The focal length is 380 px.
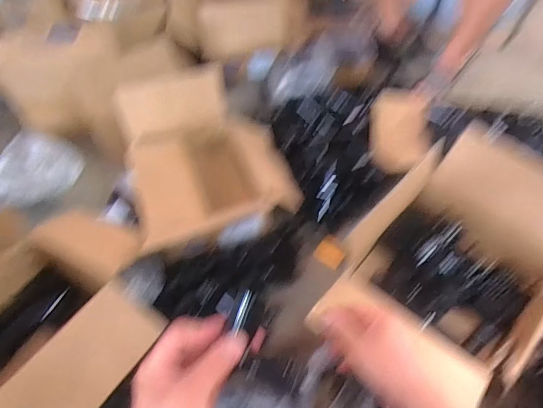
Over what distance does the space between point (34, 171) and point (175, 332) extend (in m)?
0.894

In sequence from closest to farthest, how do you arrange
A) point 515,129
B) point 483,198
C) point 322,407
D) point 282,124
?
point 322,407, point 483,198, point 515,129, point 282,124

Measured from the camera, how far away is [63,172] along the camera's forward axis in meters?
0.994

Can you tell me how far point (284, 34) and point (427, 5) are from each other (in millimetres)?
545

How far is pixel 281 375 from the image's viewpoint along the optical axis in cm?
73.5

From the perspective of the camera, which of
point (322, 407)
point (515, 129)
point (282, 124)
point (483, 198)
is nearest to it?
point (322, 407)

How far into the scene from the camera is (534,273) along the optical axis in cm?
79.8

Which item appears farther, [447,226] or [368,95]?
[368,95]

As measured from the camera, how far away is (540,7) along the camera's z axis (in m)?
1.710

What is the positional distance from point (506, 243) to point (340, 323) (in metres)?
0.551

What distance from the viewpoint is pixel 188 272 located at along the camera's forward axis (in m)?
0.848

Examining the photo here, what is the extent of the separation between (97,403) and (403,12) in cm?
153.3

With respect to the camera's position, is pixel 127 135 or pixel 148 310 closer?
pixel 148 310

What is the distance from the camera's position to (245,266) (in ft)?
2.794

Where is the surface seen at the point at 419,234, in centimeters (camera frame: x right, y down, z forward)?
(32.7, 7.0, 84.1)

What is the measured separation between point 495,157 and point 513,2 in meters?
0.754

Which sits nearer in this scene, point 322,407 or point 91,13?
point 322,407

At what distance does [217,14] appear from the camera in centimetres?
127.1

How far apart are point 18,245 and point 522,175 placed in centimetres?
110.1

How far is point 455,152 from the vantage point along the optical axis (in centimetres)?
81.5

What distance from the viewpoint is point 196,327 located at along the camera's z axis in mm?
358

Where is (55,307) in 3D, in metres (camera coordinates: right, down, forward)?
(-0.470, 0.227, 0.801)

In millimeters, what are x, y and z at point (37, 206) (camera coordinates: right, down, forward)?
(-642, 10, 1016)
